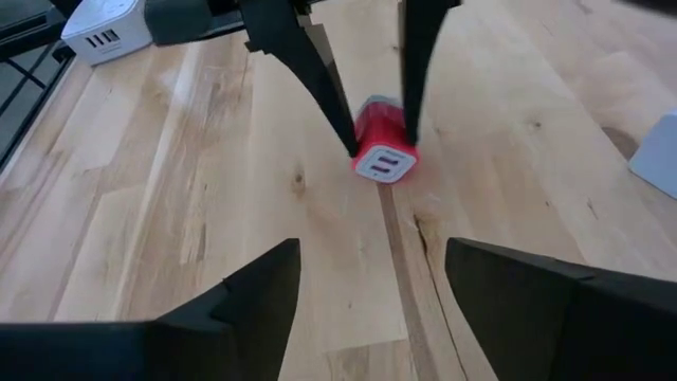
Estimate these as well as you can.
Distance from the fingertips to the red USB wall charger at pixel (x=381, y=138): 3.6 in.
